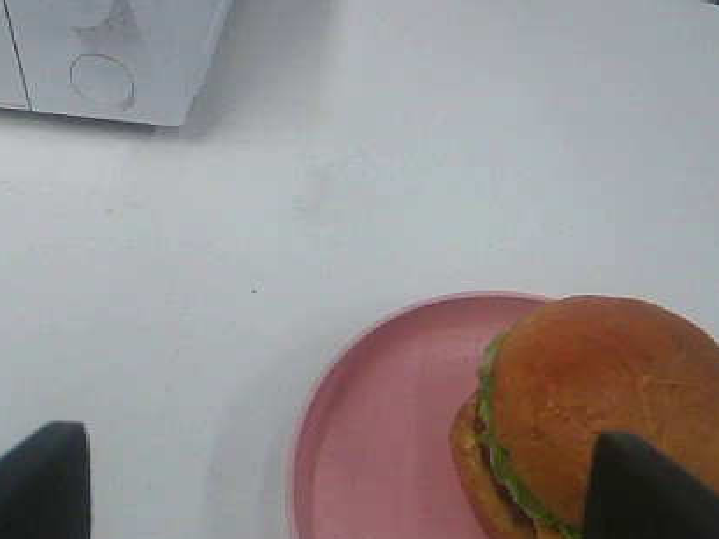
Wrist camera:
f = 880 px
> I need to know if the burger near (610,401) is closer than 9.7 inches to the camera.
No
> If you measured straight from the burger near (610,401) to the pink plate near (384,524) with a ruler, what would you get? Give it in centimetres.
11.5 centimetres
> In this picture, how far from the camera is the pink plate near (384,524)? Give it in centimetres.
37.2 centimetres
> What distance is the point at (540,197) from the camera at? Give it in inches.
20.7 inches
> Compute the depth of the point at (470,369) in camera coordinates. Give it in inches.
16.7 inches
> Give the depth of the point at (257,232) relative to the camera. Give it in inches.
19.3 inches
